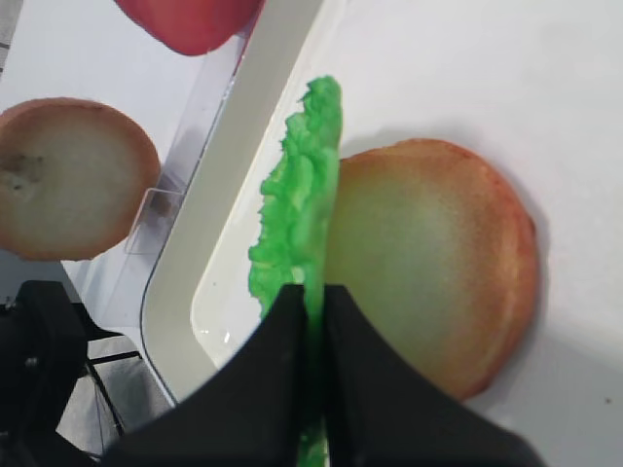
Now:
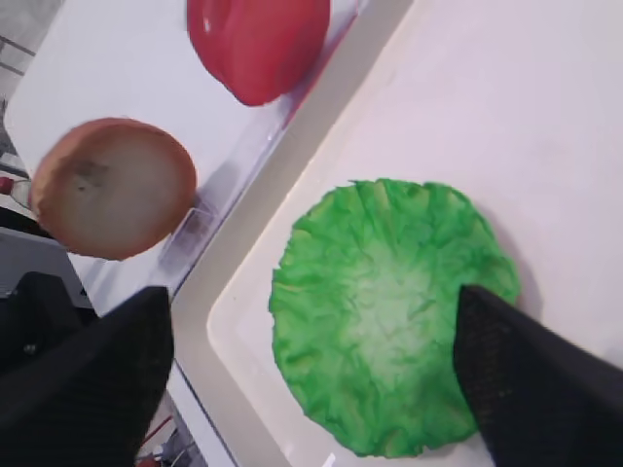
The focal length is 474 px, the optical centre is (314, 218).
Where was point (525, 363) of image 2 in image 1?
on the gripper
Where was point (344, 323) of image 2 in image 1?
hidden
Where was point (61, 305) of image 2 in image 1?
[60, 312]
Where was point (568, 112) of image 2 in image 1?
out of view
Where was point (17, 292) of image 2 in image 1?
[15, 304]
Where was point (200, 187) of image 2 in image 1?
[164, 161]
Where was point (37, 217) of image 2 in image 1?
out of view
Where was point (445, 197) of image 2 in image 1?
moved
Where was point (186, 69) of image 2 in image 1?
[137, 33]
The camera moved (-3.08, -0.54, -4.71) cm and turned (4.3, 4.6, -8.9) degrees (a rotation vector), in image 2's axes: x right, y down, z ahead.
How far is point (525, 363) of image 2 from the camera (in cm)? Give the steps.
In image 1: it moves with the camera, so can't triangulate
Depth by eye ≈ 8.7 cm
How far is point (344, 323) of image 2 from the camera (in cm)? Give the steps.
In image 1: hidden, so can't triangulate
Depth by eye ≈ 21.9 cm
